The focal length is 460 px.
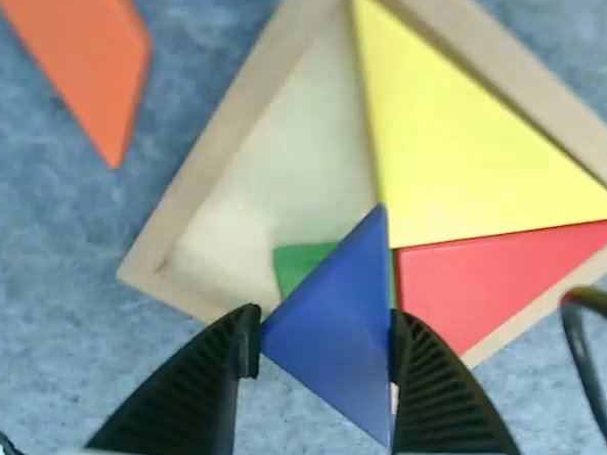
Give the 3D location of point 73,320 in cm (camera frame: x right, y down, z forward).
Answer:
(-8.1, 3.3, 16.5)

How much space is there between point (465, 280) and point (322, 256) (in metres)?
0.044

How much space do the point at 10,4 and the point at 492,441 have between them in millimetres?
130

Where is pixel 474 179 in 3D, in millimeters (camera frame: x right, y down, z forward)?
(45, -13, 120)

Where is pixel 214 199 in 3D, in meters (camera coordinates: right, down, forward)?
(-0.026, -0.008, 0.133)

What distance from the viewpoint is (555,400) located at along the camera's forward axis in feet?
0.603

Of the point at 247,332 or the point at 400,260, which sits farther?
the point at 400,260

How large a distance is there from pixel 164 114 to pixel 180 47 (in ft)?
0.060

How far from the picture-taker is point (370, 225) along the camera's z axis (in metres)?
0.105

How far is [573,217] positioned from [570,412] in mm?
108

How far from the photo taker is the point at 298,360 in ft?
0.385

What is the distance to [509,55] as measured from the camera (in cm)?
10.4

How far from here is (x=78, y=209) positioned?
5.52 inches

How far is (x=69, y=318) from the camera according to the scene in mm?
165

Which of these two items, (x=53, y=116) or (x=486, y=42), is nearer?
(x=486, y=42)

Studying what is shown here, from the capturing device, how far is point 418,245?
13.3cm

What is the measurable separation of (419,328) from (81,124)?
0.097 m

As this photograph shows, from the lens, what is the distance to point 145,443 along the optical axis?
0.078 metres

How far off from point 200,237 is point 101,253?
34mm

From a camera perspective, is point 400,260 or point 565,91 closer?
point 565,91

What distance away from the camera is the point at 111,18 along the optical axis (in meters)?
0.102
